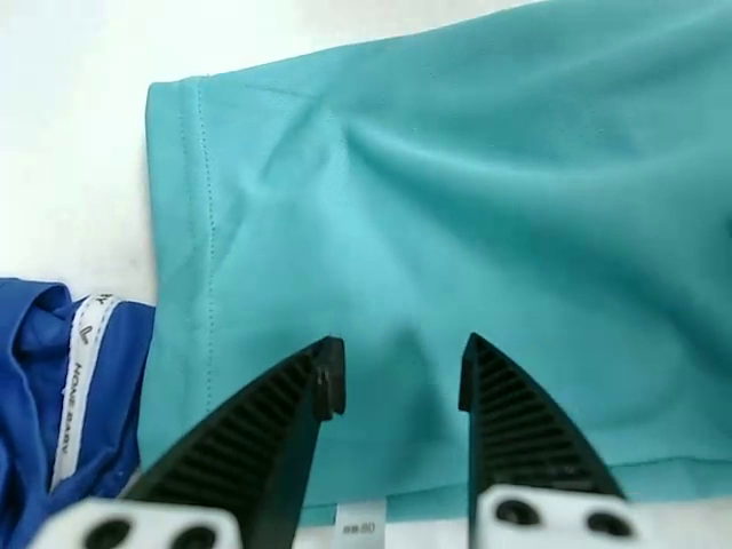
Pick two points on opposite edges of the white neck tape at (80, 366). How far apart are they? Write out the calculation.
True size ~ 5.8 cm
Edges: (51, 480), (101, 295)
Size in the image = sqrt((101 - 51)**2 + (480 - 295)**2) = 192 px
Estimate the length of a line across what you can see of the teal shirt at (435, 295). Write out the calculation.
True size ~ 15.2 cm
Edges: (435, 30), (435, 490)
Size in the image = 490 - 30 = 460 px
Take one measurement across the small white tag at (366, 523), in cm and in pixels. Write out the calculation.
True size ~ 1.4 cm
Edges: (335, 523), (384, 523)
Size in the image = 384 - 335 = 49 px
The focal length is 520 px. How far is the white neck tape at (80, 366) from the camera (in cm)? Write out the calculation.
Distance = focal length * true size / size in the image = 520 * 5.8 / 192 = 15.7 cm
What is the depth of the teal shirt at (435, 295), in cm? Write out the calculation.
Distance = focal length * true size / size in the image = 520 * 15.2 / 460 = 17.2 cm
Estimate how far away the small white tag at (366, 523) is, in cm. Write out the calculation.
Distance = focal length * true size / size in the image = 520 * 1.4 / 49 = 14.9 cm
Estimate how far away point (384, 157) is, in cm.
17.5
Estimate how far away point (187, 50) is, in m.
0.210
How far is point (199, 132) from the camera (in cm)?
18.8
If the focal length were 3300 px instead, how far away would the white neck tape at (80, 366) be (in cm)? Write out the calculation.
Distance = focal length * true size / size in the image = 3300 * 5.8 / 192 = 99.7 cm
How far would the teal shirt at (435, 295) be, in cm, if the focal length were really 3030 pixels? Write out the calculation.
Distance = focal length * true size / size in the image = 3030 * 15.2 / 460 = 100.1 cm
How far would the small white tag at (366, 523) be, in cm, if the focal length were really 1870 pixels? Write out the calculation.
Distance = focal length * true size / size in the image = 1870 * 1.4 / 49 = 53.4 cm
